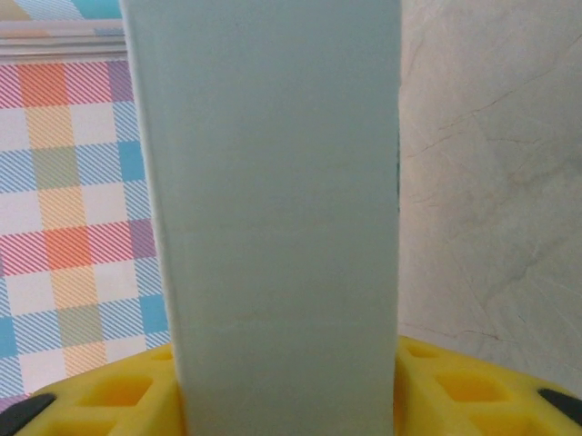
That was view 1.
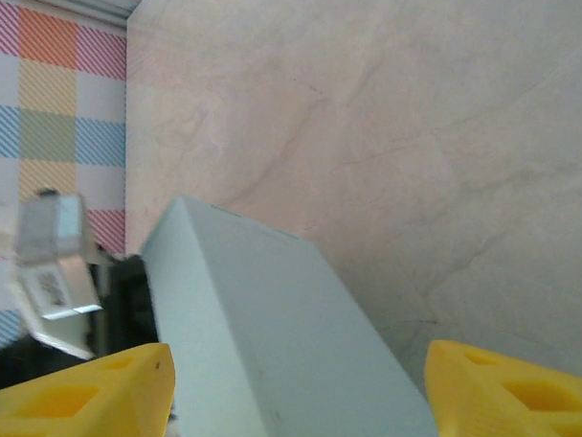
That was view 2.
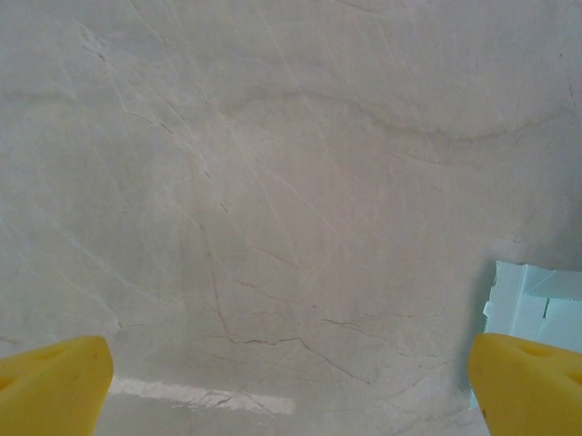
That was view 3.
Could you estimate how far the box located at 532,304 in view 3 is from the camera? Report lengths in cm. 26.2
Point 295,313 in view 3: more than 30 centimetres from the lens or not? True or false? false
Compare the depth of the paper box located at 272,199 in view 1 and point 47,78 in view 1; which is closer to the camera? paper box located at 272,199 in view 1
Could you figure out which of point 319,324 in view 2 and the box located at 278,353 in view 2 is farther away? point 319,324 in view 2
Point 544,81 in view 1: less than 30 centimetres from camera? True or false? true
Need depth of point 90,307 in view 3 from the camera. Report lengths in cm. 13.6
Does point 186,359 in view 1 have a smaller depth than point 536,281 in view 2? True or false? true
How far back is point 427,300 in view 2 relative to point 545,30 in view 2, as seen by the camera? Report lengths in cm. 4.9
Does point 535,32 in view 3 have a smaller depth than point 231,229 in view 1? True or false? false
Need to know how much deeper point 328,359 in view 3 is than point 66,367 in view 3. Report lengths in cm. 11.2
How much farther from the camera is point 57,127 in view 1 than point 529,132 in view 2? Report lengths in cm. 56.3
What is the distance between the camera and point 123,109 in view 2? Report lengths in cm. 75.3
